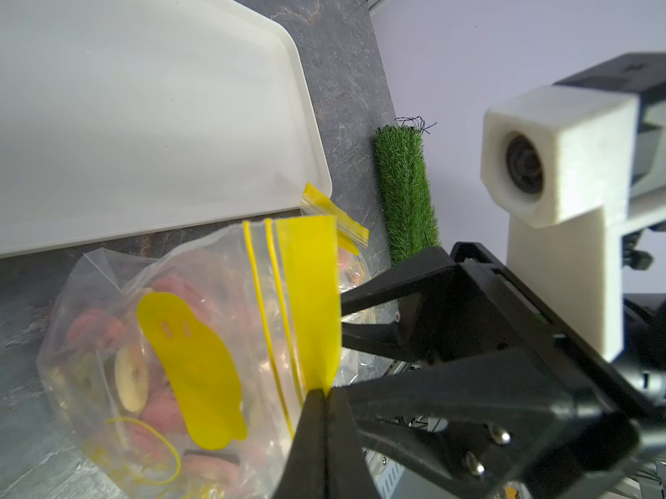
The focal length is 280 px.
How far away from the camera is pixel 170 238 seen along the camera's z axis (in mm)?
234

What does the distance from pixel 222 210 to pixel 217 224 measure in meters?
0.014

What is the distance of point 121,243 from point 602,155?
0.265m

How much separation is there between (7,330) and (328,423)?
8.16 inches

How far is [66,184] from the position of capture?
0.184 meters

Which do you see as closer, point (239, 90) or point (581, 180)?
point (581, 180)

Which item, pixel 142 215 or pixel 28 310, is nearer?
pixel 28 310

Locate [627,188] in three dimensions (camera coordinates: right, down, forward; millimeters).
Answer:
(79, -16, 80)

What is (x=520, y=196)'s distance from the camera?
3.51 inches

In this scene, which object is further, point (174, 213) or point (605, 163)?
point (174, 213)

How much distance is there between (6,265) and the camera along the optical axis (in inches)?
6.29

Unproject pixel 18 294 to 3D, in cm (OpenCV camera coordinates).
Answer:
(-19.3, 2.6, 16.2)

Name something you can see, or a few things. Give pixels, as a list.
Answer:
- ziploc bag (185, 302)

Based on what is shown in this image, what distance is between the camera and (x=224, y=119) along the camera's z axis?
289mm

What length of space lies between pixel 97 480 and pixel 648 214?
0.302 m

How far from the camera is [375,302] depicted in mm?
130

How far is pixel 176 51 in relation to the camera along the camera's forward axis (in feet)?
0.849

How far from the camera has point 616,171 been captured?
0.076m
